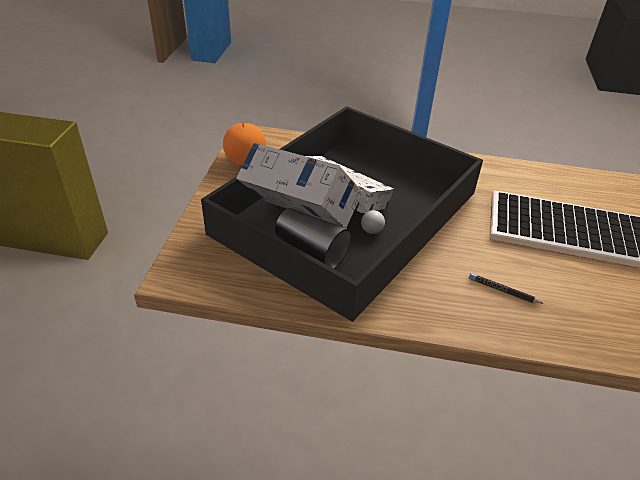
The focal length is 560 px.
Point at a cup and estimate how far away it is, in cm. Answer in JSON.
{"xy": [314, 236], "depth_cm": 84.2}
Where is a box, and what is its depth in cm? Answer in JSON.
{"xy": [300, 183], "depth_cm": 81.7}
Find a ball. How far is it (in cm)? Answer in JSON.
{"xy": [373, 222], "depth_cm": 91.8}
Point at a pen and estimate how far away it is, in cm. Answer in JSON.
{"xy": [504, 288], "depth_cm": 85.2}
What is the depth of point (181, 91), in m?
2.975
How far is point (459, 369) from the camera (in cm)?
170.5
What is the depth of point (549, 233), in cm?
94.4
